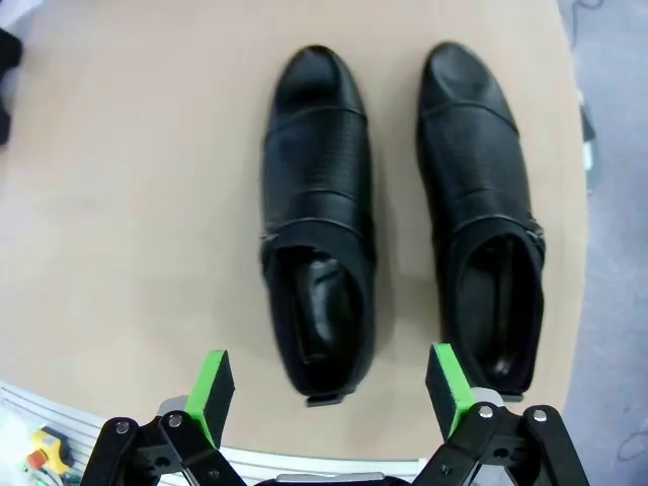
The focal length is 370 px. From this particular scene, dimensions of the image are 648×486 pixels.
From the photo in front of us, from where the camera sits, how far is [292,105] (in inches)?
10.76

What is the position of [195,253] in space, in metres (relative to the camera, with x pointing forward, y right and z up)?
(0.328, -0.120, -0.005)

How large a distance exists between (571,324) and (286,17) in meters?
0.39

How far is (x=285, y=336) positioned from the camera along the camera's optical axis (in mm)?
246

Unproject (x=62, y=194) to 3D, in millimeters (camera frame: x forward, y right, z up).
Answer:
(349, -306, 62)

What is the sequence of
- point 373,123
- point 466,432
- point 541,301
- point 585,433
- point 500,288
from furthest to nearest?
point 585,433, point 373,123, point 500,288, point 541,301, point 466,432

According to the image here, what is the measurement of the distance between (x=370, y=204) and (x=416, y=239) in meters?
0.07

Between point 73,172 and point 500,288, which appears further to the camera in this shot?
point 73,172

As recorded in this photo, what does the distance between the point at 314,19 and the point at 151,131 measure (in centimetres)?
19.0

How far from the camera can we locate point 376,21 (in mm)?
287

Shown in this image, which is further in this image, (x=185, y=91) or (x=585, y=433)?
(x=585, y=433)

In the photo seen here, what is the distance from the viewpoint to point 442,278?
23.6 centimetres

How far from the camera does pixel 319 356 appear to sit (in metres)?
0.26

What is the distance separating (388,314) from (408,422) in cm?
11.1

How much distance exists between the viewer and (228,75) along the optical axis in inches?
12.19

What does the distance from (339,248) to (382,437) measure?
21.6cm

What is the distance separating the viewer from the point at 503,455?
0.277 ft

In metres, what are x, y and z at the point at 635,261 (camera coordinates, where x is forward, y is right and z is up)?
(1.034, 1.166, -0.050)

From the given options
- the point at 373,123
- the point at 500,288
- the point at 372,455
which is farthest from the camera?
the point at 372,455

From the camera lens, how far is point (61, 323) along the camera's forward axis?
36.6cm

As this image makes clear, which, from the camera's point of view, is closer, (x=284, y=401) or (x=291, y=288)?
(x=291, y=288)

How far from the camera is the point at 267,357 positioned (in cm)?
32.8

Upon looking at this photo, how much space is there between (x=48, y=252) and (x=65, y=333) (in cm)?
10.2
